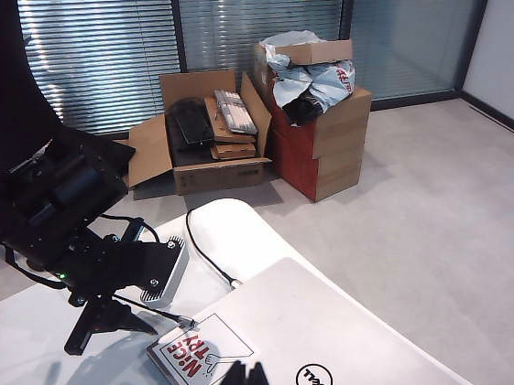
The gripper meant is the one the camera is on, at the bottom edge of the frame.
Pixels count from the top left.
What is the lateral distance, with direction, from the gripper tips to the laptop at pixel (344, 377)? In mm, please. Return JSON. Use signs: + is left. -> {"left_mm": -66}
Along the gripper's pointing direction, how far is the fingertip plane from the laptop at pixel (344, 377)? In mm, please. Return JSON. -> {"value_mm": 238}
